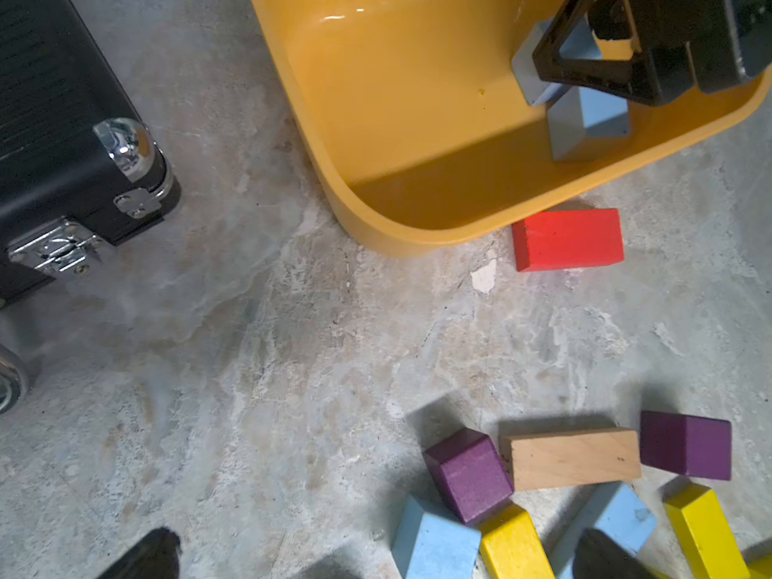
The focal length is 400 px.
**Question:** Robot, how far are your fingertips from the blue cube in centimetres? Roughly is fine. Just the number.
**Answer:** 10

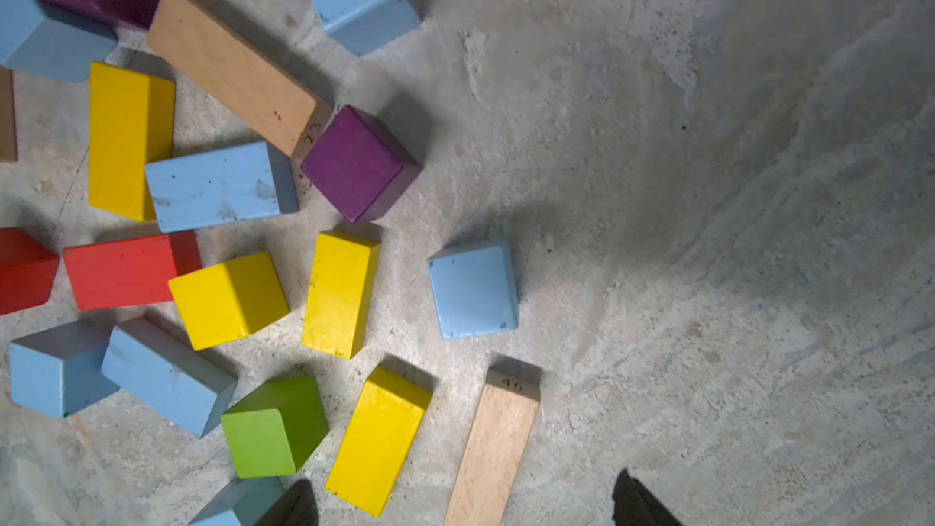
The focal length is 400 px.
**Question:** Robot, how far are your fingertips from the purple cube at (x=361, y=164) in centimetres? Roughly is fine. Just the number.
**Answer:** 11

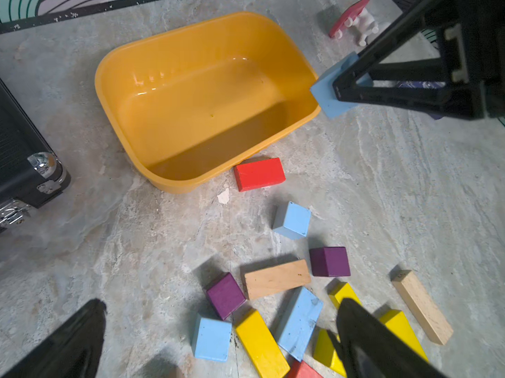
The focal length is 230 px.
**Question:** Robot, how far are your fingertips from the tub at (x=100, y=81) in centimetres? Roughly is fine. Just the number.
**Answer:** 23

